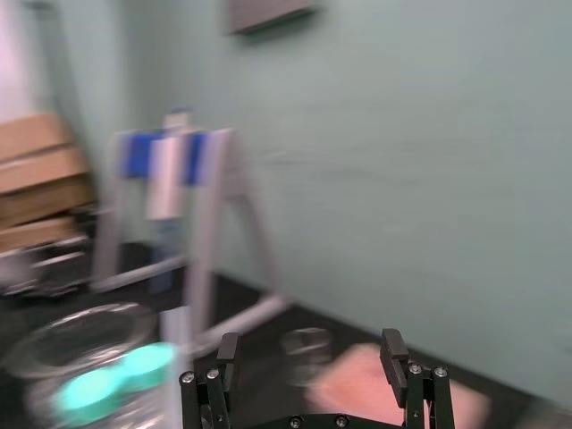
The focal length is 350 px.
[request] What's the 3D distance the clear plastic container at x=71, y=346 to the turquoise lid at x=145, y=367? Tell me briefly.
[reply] Best guess: 0.126 metres.
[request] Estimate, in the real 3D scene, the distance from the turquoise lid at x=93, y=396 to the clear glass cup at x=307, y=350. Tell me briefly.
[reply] Around 0.209 metres.
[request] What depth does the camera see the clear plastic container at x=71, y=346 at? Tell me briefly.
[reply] 0.316 metres, roughly.
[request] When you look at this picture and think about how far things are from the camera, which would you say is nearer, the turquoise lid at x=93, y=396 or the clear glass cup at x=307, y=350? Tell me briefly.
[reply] the turquoise lid
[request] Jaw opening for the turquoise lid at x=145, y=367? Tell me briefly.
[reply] 0.032 metres wide.
